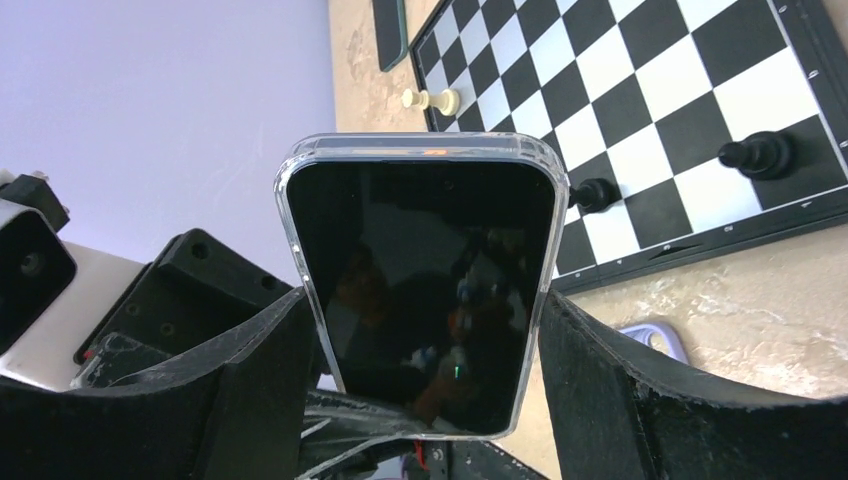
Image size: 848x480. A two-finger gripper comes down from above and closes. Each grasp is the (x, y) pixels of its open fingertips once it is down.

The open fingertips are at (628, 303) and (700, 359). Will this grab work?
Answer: No

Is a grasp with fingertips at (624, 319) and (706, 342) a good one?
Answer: No

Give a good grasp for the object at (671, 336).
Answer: [[660, 352], [673, 311]]

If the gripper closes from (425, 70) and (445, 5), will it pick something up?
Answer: No

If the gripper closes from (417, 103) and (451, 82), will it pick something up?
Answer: Yes

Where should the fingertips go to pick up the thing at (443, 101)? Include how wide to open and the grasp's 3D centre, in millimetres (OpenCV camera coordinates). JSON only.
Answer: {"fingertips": [[426, 125], [445, 77]], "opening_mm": 52, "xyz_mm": [4, -139, 420]}

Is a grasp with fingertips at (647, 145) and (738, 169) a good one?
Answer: No

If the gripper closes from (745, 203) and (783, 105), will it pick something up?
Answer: Yes

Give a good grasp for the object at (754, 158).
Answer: [[706, 141], [820, 171]]

